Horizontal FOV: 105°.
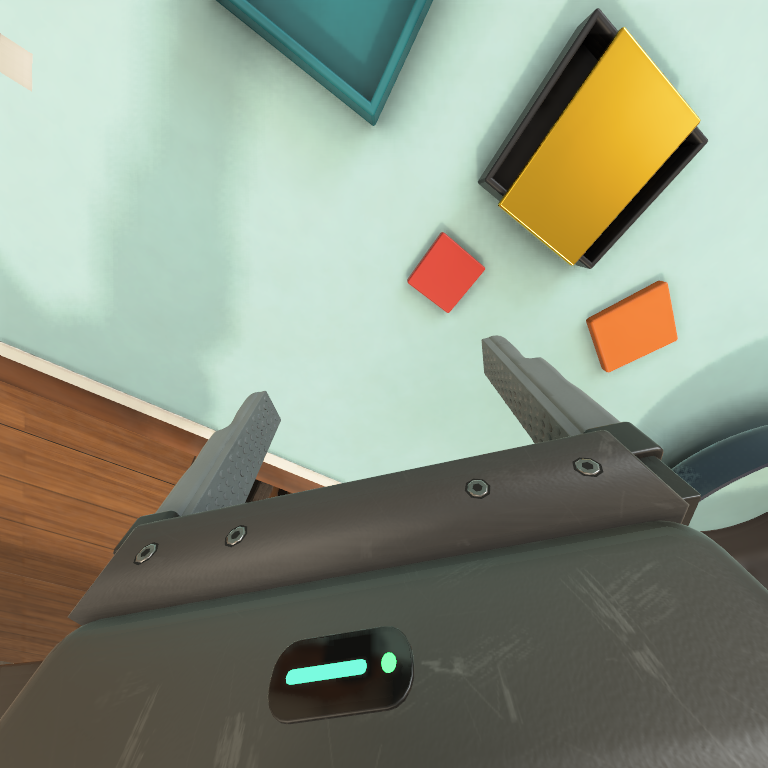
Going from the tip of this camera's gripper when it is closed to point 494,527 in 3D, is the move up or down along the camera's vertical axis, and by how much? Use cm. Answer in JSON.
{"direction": "down", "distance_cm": 2.6}

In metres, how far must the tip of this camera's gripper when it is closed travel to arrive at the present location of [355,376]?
0.20

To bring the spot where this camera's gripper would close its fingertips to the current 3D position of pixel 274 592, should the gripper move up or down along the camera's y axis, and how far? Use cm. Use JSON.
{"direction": "down", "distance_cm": 3.7}

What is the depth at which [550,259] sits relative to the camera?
0.29 m

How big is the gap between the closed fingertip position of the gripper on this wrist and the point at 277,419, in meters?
0.06

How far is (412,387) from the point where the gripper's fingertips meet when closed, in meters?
0.21

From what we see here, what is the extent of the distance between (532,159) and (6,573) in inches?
133.60

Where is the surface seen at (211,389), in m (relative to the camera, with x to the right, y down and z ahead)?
(-0.213, 0.007, 0.364)

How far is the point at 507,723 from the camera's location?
3.1 cm

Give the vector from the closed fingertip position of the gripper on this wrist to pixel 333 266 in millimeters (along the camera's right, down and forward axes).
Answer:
(-46, -116, 140)

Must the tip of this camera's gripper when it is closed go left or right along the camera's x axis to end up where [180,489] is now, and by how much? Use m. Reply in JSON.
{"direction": "left", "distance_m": 0.064}

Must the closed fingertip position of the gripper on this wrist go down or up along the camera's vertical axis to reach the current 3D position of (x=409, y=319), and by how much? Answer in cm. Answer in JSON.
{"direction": "up", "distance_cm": 6.9}

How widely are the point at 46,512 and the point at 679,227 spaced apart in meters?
2.65

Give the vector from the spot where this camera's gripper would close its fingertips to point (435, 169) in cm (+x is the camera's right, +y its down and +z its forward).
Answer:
(4.9, -18.3, 10.0)

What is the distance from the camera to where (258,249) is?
0.934 ft

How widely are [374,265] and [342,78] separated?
13.5 centimetres

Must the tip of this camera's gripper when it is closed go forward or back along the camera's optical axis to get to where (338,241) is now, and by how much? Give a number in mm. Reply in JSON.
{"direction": "forward", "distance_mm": 129}

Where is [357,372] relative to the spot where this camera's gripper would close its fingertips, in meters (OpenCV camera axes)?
(-0.027, -0.013, 0.200)

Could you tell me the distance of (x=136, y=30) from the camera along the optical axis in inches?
8.36

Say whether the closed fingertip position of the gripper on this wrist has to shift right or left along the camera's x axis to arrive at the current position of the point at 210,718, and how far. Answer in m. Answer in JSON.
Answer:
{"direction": "left", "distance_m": 0.017}
